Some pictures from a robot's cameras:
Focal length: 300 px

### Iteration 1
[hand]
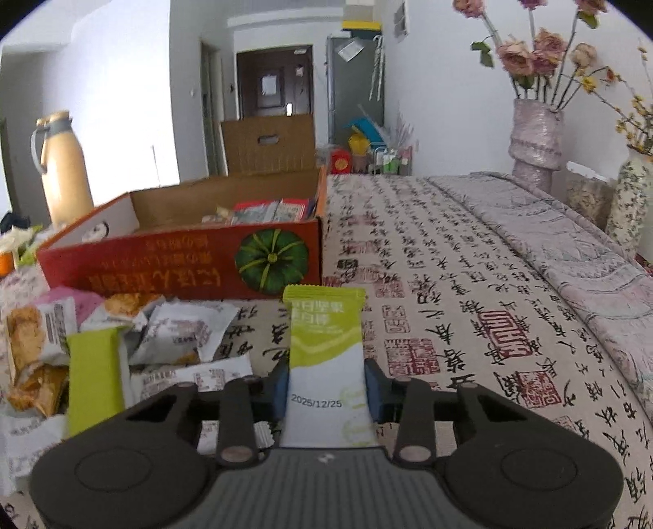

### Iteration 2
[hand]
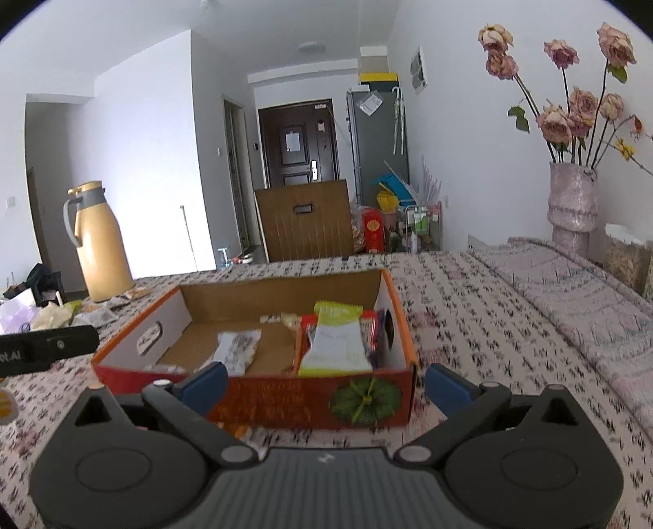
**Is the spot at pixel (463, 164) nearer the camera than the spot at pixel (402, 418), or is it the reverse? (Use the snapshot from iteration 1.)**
spot at pixel (402, 418)

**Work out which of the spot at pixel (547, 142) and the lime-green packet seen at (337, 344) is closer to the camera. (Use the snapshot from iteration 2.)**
lime-green packet seen at (337, 344)

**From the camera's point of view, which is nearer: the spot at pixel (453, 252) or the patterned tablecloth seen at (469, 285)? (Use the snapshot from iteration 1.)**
patterned tablecloth seen at (469, 285)

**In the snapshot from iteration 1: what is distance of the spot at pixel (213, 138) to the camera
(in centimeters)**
331.4

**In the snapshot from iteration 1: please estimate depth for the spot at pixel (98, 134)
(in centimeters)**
210.0

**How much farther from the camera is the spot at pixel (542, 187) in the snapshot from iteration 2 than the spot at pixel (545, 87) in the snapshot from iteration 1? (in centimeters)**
38.0

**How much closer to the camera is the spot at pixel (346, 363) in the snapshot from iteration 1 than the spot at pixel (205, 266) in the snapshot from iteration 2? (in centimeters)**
272.8

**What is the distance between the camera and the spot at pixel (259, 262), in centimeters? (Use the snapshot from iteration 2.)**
340.4

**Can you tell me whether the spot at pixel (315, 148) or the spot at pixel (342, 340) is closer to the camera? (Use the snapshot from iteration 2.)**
spot at pixel (342, 340)

